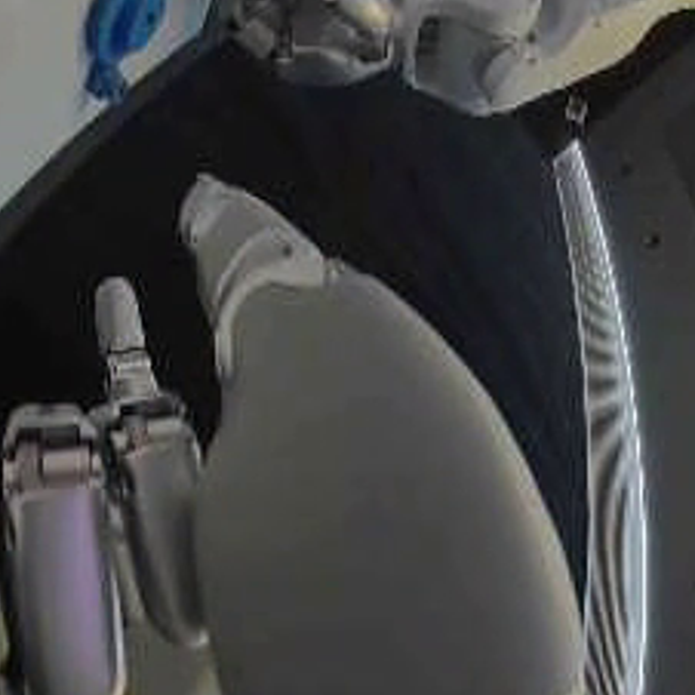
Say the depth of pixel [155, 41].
10 inches
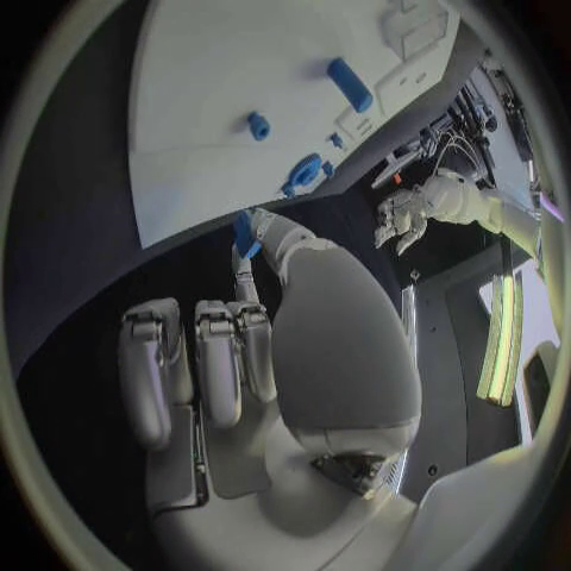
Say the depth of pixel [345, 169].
15 inches
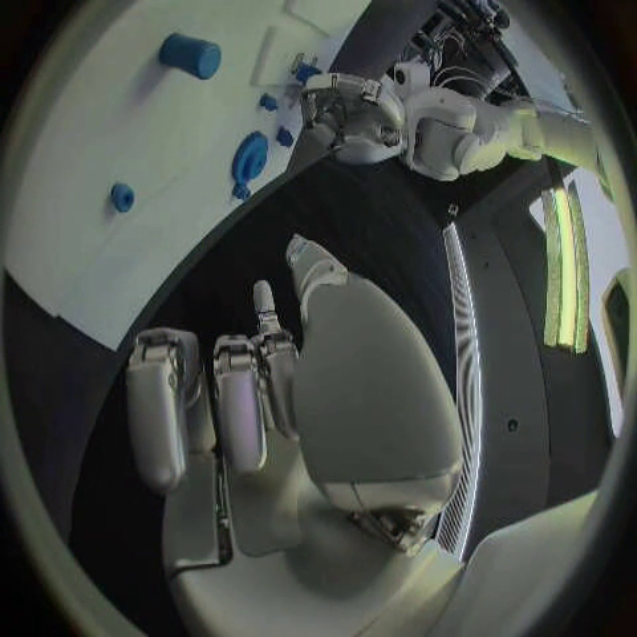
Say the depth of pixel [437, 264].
57 inches
